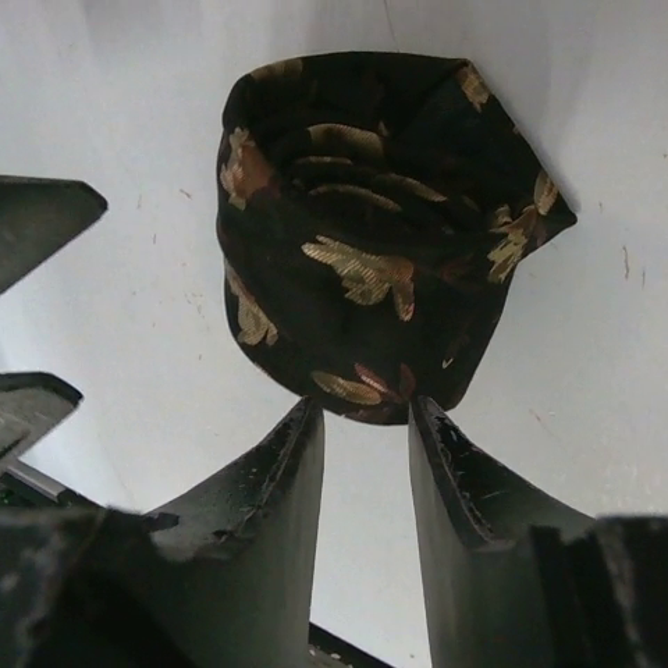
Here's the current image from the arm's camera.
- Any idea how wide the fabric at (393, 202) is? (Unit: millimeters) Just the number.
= 95
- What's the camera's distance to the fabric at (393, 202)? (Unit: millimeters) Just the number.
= 152
